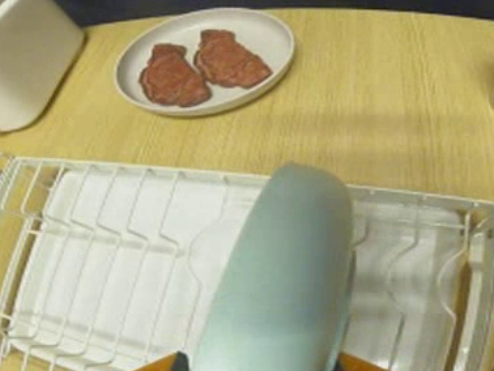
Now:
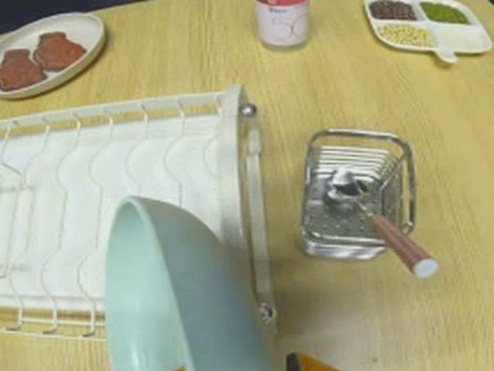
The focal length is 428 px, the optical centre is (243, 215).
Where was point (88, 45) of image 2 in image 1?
[271, 62]
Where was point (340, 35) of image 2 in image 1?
out of view
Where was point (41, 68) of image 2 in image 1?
[203, 79]
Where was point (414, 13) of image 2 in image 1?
out of view
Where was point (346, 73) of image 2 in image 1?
out of view
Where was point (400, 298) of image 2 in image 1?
out of view
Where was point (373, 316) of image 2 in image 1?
out of view
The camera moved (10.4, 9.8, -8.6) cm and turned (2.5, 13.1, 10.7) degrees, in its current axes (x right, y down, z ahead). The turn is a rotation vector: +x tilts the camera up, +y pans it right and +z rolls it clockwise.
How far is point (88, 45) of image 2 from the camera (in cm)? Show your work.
Same point in image 1: (271, 62)
Lens distortion: too large to triangulate
Estimated depth ≈ 48.5 cm
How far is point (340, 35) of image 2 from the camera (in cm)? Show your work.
Same point in image 1: out of view, so can't triangulate
Estimated depth ≈ 47.2 cm
